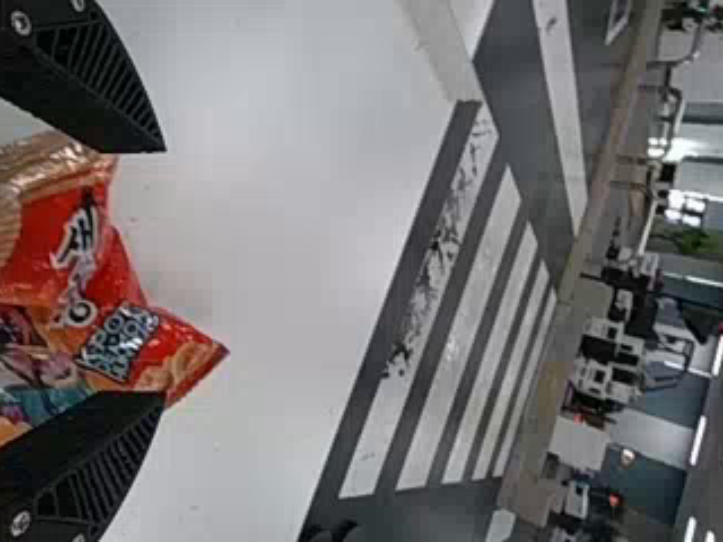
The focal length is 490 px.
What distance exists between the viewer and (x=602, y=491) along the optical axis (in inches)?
485.00

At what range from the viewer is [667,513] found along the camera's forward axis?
40.146 feet

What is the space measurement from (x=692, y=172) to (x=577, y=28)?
11.749m

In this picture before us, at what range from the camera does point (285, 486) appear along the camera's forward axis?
559 mm

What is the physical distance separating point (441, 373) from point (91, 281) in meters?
3.080

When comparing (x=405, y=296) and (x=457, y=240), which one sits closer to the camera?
(x=405, y=296)

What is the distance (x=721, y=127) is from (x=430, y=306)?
13346mm

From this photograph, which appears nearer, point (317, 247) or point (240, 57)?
point (240, 57)

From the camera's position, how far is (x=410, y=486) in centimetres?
320.5

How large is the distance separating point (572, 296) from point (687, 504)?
8026 mm

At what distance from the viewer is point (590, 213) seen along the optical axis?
6350 millimetres

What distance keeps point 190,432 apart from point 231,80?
0.965 ft

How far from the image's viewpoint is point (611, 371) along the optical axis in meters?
8.303

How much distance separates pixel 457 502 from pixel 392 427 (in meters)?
2.112

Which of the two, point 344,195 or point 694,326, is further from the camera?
point 694,326

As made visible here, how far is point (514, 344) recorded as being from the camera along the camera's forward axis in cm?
475.6

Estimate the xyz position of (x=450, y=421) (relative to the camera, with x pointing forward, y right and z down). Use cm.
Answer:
(360.1, 64.0, 109.3)

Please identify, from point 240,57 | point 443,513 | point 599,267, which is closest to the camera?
point 240,57

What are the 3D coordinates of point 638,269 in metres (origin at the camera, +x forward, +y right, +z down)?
(8.329, 4.570, -0.019)

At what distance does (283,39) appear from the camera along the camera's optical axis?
1.342 ft

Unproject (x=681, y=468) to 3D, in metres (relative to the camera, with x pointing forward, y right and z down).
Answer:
(12.346, 7.806, 4.853)

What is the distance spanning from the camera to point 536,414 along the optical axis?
20.898ft

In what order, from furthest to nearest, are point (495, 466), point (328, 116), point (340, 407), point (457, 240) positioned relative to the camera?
point (495, 466)
point (457, 240)
point (340, 407)
point (328, 116)
